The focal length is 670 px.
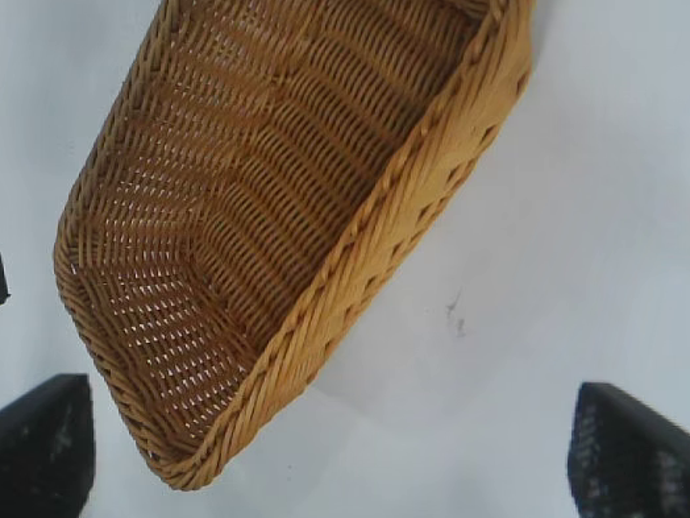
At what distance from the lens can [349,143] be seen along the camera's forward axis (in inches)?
14.25

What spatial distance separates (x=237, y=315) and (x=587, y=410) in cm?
30.7

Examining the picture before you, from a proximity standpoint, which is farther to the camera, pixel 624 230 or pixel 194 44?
pixel 194 44

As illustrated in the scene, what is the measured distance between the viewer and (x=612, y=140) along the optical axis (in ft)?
0.927

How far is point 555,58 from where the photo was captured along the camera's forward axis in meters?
0.300

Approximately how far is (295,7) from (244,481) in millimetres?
273

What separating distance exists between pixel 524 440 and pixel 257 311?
0.555 feet

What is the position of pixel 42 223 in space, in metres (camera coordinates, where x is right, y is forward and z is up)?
(-0.249, 0.555, 0.029)

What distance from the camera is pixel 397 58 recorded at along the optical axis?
0.347 metres

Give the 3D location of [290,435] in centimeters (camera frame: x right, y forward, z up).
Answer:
(-3.0, 37.7, -9.8)

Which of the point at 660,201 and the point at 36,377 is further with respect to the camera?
the point at 36,377

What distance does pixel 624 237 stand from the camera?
0.276 m

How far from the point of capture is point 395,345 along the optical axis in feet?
1.110

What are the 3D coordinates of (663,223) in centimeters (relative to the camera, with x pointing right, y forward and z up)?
(12.4, 26.8, 1.4)

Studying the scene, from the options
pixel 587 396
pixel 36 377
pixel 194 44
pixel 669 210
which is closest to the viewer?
pixel 587 396

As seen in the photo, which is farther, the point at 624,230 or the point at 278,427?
the point at 278,427

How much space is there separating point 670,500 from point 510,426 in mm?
213

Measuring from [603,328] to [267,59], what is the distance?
0.233 m

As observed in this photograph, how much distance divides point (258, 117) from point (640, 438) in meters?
0.337

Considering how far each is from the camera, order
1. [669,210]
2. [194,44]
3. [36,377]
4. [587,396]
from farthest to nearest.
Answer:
[36,377]
[194,44]
[669,210]
[587,396]

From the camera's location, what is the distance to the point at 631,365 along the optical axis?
0.271 metres

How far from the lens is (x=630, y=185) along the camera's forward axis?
275 mm

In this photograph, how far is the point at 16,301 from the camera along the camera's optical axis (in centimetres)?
57.3
